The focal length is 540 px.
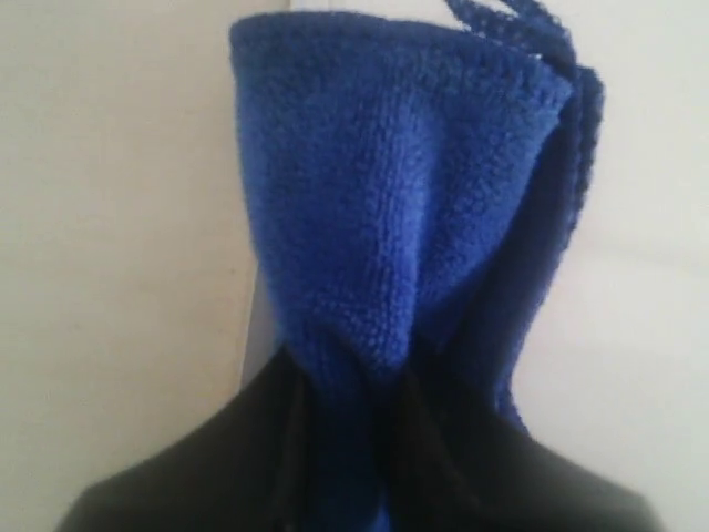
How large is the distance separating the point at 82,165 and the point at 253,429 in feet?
0.29

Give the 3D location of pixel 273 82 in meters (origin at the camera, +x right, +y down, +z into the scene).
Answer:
(-0.014, -0.028, 0.097)

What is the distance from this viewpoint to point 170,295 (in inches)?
5.23

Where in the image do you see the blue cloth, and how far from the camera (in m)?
[388, 222], 0.101 m

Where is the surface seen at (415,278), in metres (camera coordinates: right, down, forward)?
(0.013, 0.007, 0.107)

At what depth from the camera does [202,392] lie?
0.14 m

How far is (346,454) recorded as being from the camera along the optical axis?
10.7cm

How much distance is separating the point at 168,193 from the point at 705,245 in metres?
0.15

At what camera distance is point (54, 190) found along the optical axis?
130 millimetres

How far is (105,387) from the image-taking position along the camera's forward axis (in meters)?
0.13

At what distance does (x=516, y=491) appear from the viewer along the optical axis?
5.7cm

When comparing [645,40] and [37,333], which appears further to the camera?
[645,40]

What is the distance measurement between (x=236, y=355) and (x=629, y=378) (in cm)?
11.4

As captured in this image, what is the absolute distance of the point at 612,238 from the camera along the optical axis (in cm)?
15.9

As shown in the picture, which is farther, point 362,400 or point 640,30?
point 640,30

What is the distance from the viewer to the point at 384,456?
0.10 meters

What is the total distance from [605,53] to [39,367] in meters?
0.17

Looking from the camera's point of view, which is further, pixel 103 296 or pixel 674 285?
pixel 674 285
